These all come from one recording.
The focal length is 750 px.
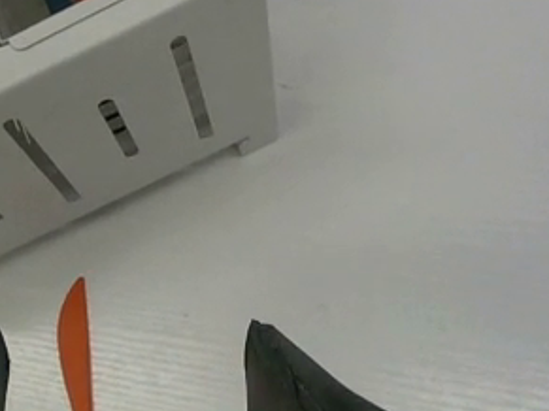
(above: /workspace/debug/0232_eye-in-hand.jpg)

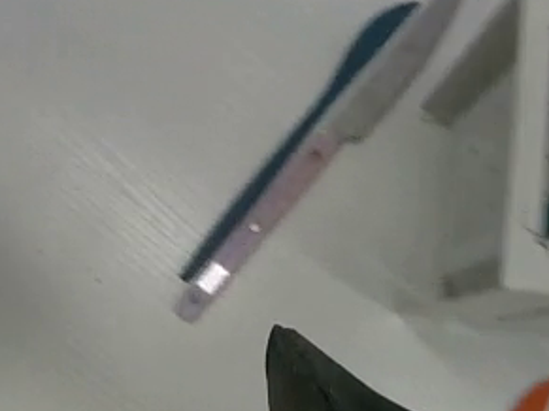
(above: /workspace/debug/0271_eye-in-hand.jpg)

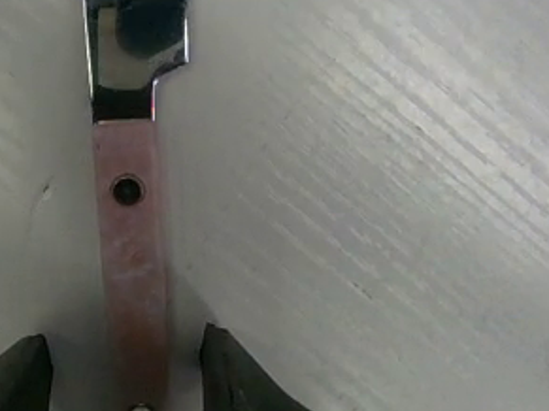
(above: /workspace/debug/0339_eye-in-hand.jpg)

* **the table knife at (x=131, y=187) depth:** 132 millimetres.
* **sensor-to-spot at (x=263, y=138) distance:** 135 millimetres.
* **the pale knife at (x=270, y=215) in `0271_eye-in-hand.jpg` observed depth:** 376 millimetres.
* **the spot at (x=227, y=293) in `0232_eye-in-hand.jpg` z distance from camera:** 331 millimetres.
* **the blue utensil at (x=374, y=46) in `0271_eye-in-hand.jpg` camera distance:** 402 millimetres.
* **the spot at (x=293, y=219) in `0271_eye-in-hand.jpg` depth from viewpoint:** 382 millimetres.
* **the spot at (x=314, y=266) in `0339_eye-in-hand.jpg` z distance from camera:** 144 millimetres.
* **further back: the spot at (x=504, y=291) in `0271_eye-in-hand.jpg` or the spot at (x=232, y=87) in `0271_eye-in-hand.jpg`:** The spot at (x=232, y=87) in `0271_eye-in-hand.jpg`.
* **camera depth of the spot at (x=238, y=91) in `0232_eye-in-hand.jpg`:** 294 millimetres.
